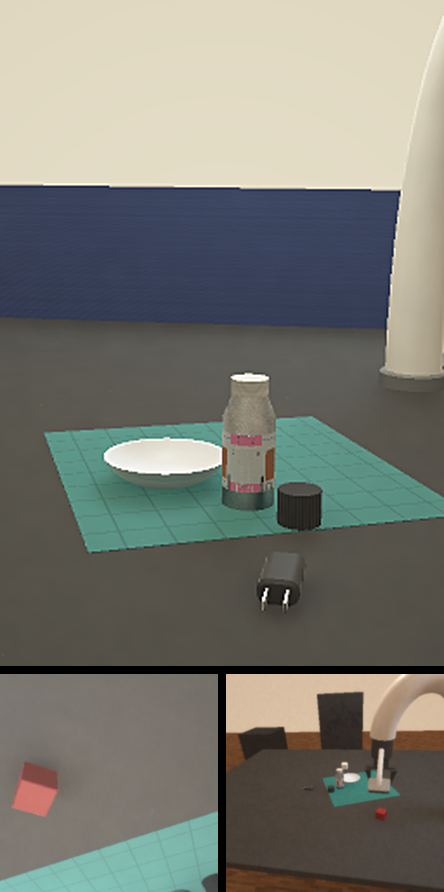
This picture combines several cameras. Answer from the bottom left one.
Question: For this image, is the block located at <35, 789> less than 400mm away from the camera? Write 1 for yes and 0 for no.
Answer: 1

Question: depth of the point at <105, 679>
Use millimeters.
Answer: It's about 205mm away.

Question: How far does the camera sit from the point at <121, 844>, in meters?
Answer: Estimated at 0.314m.

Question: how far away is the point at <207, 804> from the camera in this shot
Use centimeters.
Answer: Roughly 30.1cm.

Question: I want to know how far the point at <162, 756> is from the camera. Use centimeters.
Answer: About 25.5cm.

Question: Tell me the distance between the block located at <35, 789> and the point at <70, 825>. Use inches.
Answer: Best guess: 3.5in.

